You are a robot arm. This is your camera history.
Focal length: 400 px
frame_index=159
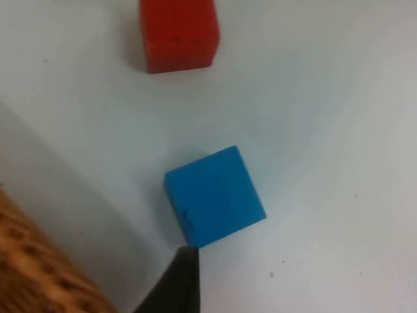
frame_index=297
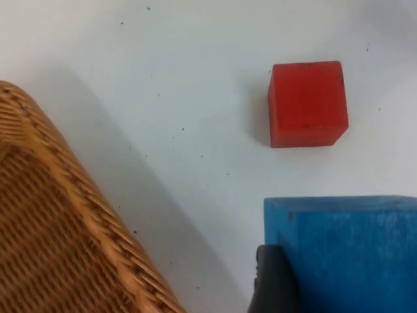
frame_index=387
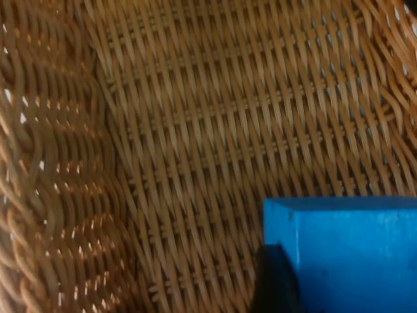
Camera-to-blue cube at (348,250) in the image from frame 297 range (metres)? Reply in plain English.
Somewhere near 0.092m.

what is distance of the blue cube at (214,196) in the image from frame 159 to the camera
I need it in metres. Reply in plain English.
Roughly 0.242m.

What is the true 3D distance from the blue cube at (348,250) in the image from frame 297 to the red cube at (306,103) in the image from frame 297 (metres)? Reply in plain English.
Best guess: 0.196m.

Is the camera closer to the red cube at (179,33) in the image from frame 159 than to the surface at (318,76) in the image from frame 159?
yes

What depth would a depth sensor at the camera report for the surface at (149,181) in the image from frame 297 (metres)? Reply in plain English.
That's 0.321m.

